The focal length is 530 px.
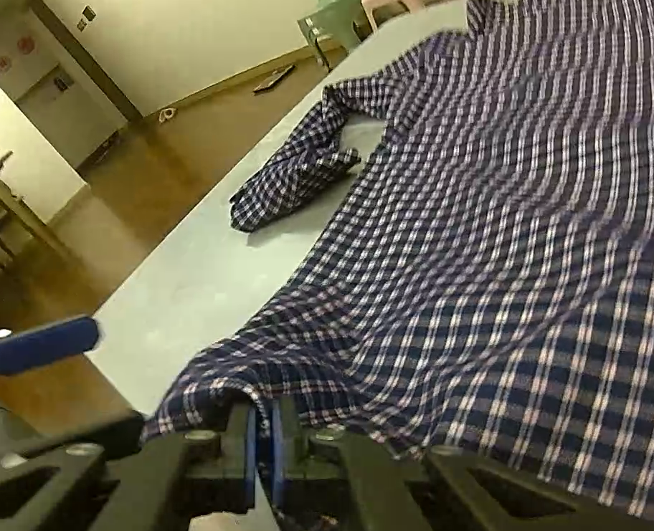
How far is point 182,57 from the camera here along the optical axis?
12.018 feet

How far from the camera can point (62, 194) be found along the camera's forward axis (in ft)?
11.850

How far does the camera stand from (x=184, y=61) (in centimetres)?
368.3

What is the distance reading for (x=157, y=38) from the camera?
3638mm

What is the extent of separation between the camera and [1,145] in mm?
3335

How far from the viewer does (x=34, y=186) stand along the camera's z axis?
348.2 cm

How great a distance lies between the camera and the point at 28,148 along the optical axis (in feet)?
11.282

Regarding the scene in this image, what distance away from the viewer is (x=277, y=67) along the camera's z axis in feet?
10.639

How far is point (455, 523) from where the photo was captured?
7.0 cm
